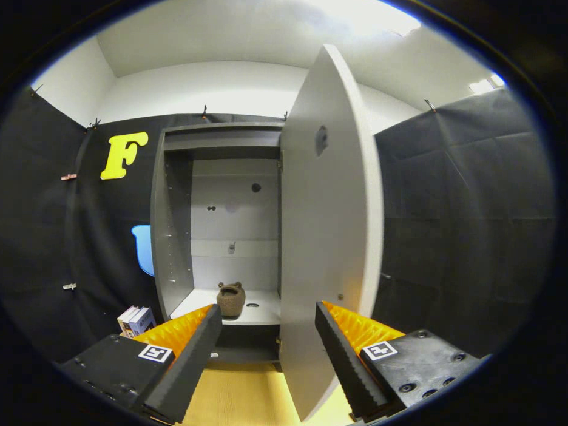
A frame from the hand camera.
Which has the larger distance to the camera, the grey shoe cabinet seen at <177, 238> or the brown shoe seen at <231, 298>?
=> The grey shoe cabinet.
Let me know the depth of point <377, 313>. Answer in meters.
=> It's 1.012 m away.
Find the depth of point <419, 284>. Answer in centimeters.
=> The depth is 78.7 cm.
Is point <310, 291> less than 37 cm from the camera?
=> yes
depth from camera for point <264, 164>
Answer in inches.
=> I'd estimate 31.0 in.
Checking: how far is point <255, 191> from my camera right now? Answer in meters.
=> It's about 0.774 m away.
